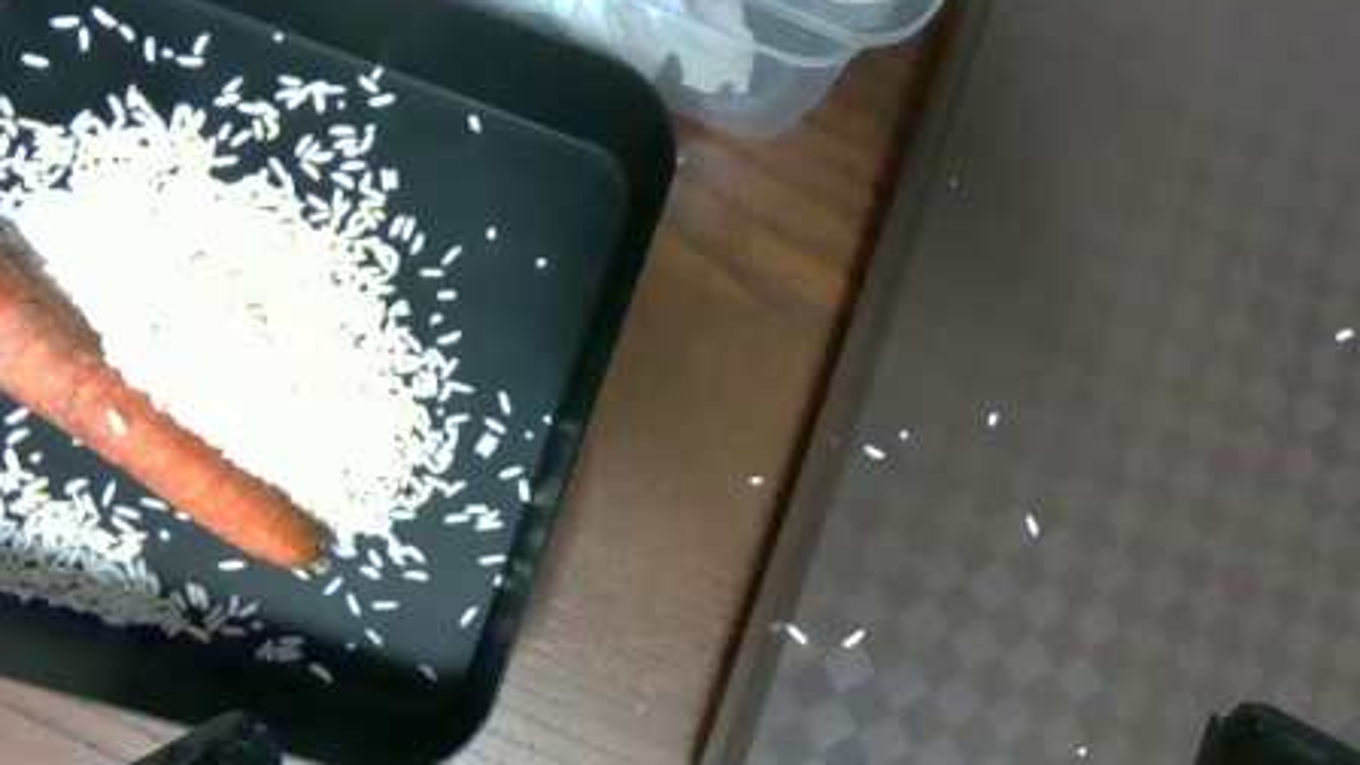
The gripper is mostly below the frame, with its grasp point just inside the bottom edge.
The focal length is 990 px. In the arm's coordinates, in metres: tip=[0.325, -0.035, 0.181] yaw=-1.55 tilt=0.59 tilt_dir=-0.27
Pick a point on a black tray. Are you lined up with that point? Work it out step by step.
Black tray: pixel (557, 174)
Spot straight below the gripper: (603, 601)
Gap right in the picture ≈ -0.017 m
Gap up in the picture ≈ 0.122 m
Picture right, in the arm's axes = (cos(yaw), sin(yaw)) = (cos(-1.55), sin(-1.55)) = (0.021, -1.000)
Picture up, in the arm's axes = (-sin(yaw), cos(yaw)) = (1.000, 0.021)
Move = gap right * picture right + gap up * picture up = -0.017 * (0.021, -1.000) + 0.122 * (1.000, 0.021) = (0.122, 0.020) m
Goal = tip + move = (0.325, -0.035) + (0.122, 0.020) = (0.447, -0.015) m
Length of the move = sqrt(0.122^2 + 0.020^2) = 0.124 m
Lined up (within 0.02 m)? 0.124 >= 0.02, so no
